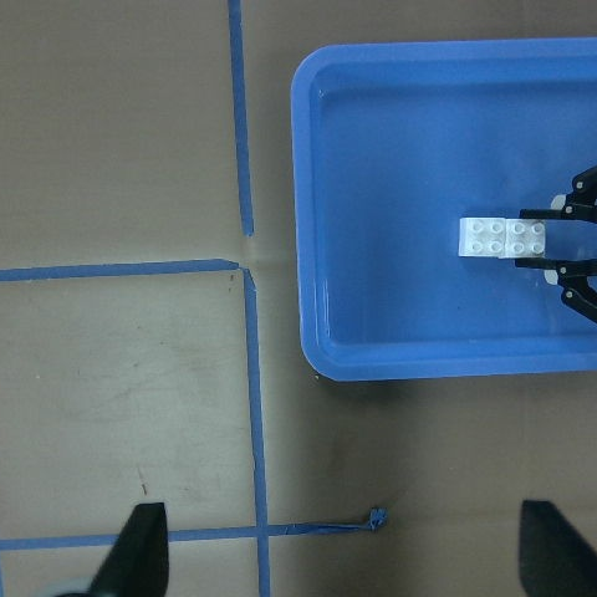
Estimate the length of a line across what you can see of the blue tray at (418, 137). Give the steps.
Real size ≈ 26.2 cm
Edges: (492, 42), (502, 372)
Size in the image = √((502 − 492)² + (372 − 42)²) = 330 px
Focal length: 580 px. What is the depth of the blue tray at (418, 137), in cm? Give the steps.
Depth = focal length × real size ÷ size in the image = 580 × 26.2 ÷ 330 = 46.0 cm
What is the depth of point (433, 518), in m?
0.519
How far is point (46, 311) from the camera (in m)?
0.492
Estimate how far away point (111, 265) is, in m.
0.490
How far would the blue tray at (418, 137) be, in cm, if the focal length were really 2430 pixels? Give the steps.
Depth = focal length × real size ÷ size in the image = 2430 × 26.2 ÷ 330 = 192.9 cm
